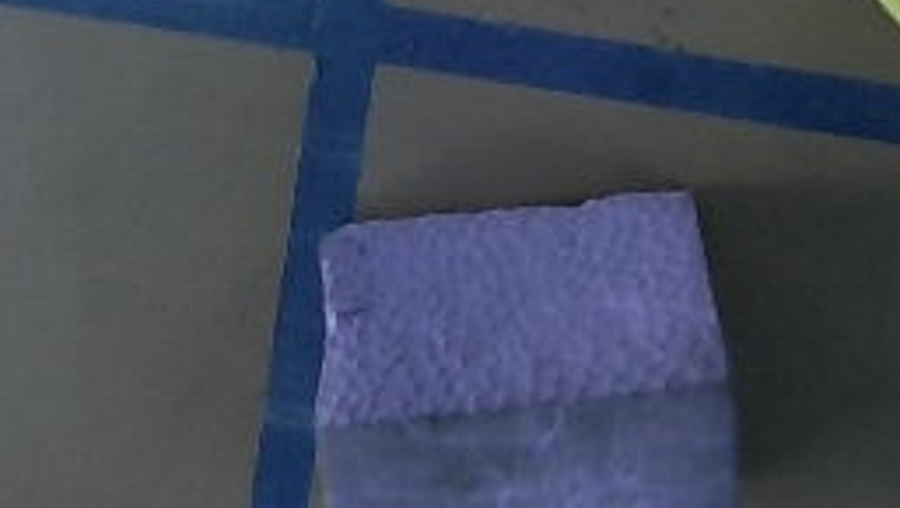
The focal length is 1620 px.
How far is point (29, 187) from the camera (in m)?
0.264
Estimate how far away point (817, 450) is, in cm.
28.5
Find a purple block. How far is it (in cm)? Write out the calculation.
Position in the image: (534, 478)
Opposite edges: (325, 504), (736, 457)
Span in pixels = sqrt((736 - 325)^2 + (504 - 457)^2) = 414 px
Physical span ≈ 5.6 cm
Distance from the camera = focal length * physical span / span in pixels = 1620 * 5.6 / 414 = 21.9 cm
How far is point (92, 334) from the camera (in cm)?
27.5
